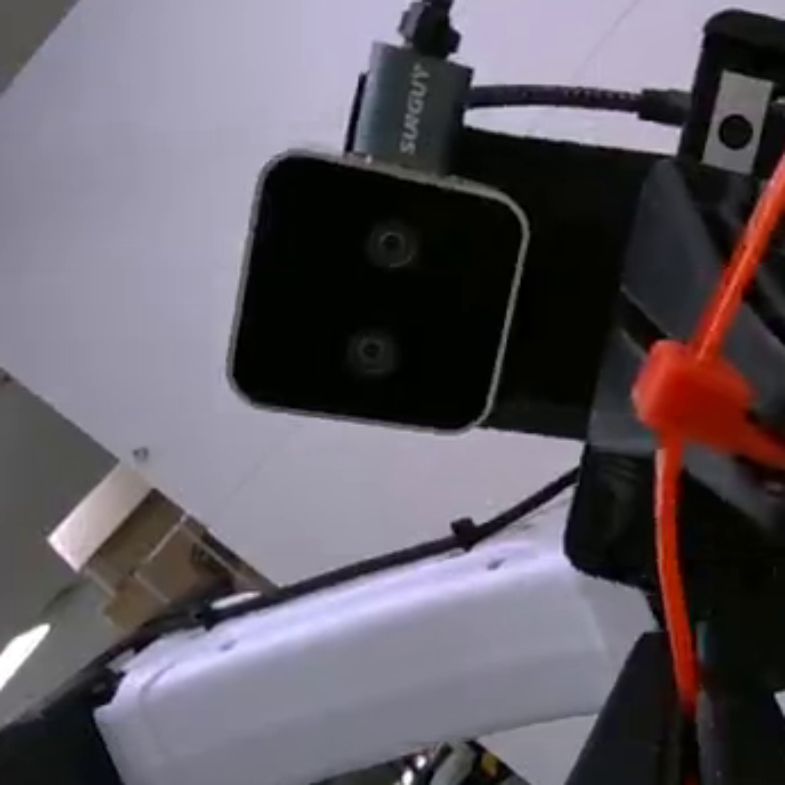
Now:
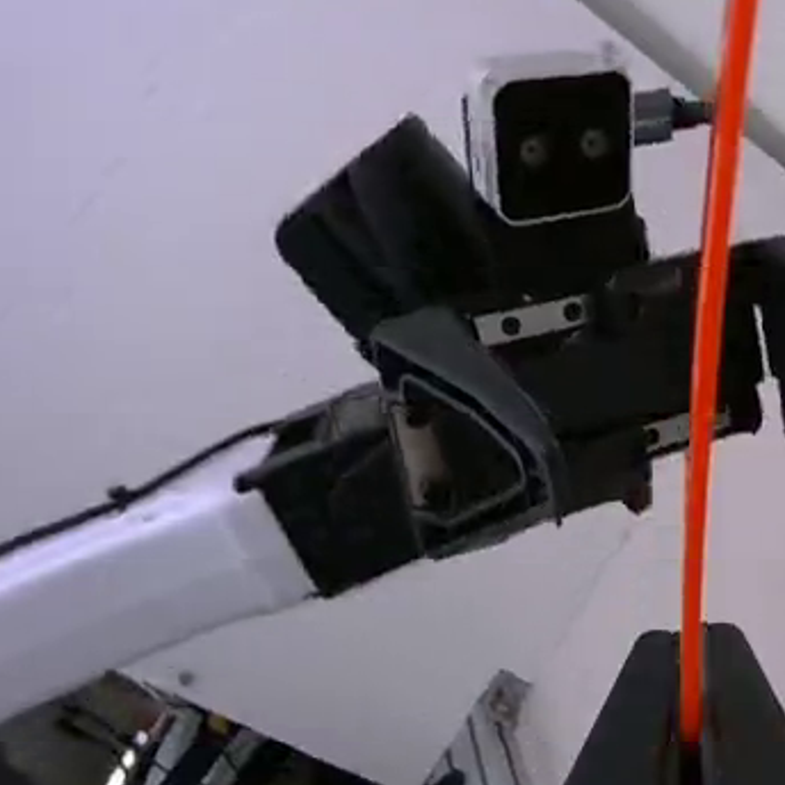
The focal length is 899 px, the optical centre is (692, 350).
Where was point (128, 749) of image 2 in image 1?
[408, 769]
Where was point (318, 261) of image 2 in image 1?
moved
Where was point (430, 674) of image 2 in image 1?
hidden
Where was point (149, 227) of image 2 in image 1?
hidden
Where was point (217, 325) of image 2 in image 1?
hidden
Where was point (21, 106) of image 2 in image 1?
hidden
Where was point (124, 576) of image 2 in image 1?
[494, 614]
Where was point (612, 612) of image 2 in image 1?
out of view
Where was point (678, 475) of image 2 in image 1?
out of view
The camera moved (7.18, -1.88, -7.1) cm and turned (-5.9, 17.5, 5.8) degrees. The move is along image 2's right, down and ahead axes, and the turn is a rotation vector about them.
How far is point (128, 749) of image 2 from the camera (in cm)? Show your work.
Same point in image 1: (408, 769)
Lens distortion: too large to triangulate
Estimated depth ≈ 192.3 cm
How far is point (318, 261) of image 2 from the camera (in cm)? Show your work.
Same point in image 1: it moved, so can't triangulate
Estimated depth ≈ 31.7 cm
